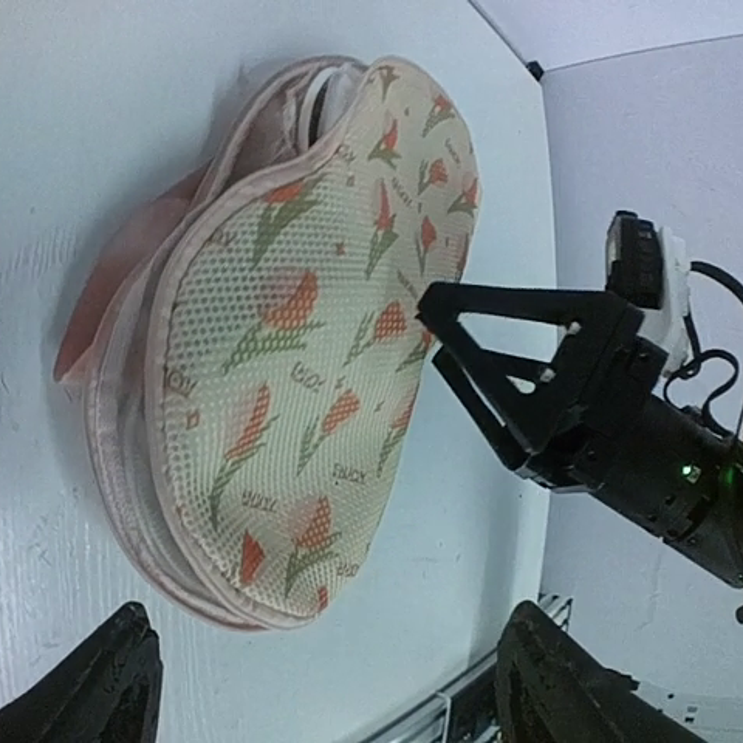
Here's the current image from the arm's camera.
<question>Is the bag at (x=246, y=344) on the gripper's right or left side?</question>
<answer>left</answer>
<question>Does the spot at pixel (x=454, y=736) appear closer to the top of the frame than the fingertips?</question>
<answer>no</answer>
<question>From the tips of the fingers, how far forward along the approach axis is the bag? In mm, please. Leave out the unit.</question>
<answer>105</answer>
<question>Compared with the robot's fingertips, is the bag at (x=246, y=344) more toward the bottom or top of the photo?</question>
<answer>top</answer>
